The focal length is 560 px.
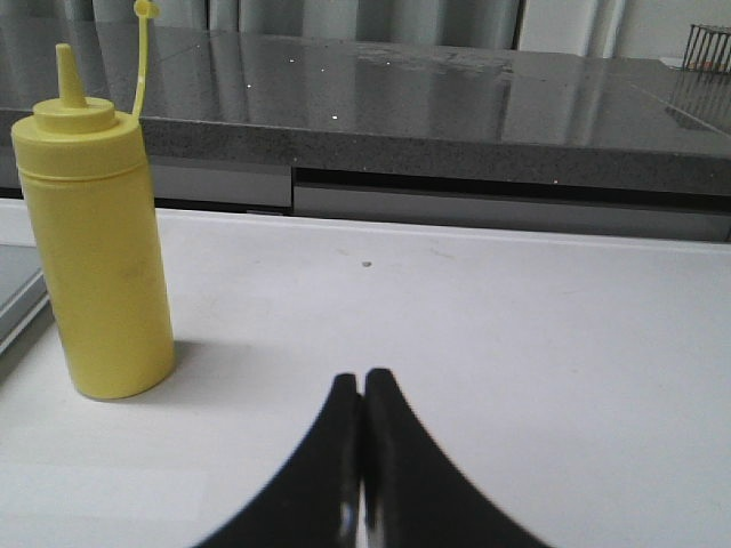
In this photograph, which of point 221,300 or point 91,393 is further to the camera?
point 221,300

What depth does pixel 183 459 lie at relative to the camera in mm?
308

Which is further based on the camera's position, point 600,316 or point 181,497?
point 600,316

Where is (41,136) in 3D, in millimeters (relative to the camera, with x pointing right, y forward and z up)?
(-153, 272, 60)

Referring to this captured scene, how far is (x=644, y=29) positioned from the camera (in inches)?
41.86

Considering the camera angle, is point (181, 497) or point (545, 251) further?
point (545, 251)

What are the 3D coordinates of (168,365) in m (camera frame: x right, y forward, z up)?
(-0.124, 0.363, -0.067)

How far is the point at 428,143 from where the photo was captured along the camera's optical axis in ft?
1.78

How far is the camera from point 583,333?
1.425 feet

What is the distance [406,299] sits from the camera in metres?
0.47

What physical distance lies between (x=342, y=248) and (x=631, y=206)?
30.6 centimetres

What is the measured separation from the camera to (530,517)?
0.948ft

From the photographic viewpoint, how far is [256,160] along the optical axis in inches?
21.97

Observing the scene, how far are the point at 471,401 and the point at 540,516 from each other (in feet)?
0.28

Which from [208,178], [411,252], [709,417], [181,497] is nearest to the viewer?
[181,497]

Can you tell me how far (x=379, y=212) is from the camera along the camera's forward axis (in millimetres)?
598

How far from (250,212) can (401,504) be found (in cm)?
55.2

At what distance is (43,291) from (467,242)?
0.37 metres

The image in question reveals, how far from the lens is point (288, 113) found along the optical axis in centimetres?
58.7

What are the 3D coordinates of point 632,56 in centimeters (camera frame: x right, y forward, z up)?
(51.7, 108.6, 39.1)

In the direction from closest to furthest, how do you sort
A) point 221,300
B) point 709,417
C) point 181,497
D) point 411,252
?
point 181,497 → point 709,417 → point 221,300 → point 411,252

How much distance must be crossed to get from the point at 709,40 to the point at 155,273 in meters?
1.04

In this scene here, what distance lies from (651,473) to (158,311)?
0.30 meters
